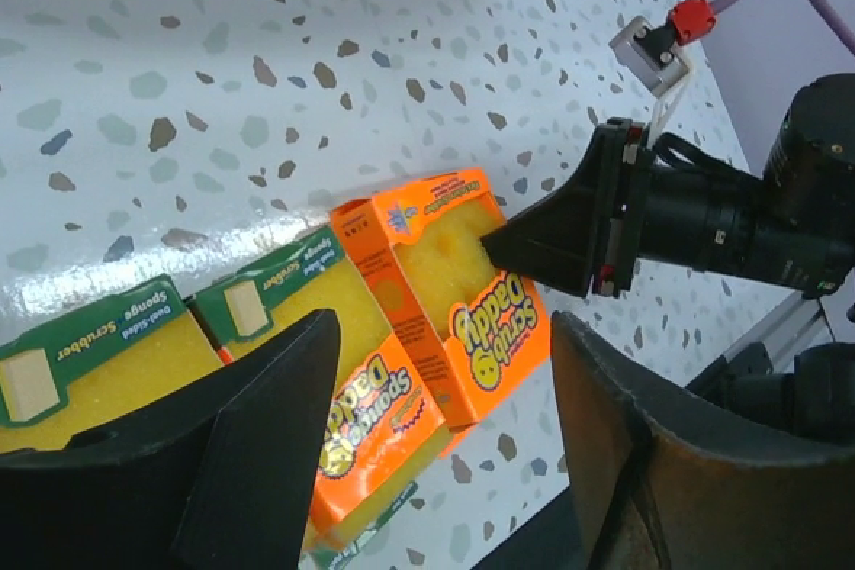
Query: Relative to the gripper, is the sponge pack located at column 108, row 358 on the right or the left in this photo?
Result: Left.
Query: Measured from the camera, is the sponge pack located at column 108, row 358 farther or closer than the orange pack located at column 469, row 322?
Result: Closer.
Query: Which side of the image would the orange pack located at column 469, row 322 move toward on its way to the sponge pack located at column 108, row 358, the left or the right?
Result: Left.
